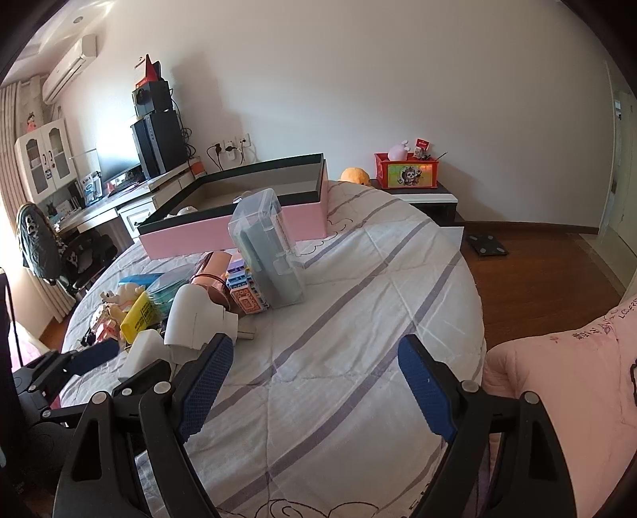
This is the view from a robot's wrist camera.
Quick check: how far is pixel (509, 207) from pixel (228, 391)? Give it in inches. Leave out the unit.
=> 81.2
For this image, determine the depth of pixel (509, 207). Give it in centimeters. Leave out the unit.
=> 138.1
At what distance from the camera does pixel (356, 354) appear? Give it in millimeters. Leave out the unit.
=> 159
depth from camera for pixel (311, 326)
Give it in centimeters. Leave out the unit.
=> 18.6
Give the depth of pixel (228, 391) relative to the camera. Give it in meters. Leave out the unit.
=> 0.148
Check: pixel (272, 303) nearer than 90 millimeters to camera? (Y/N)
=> N
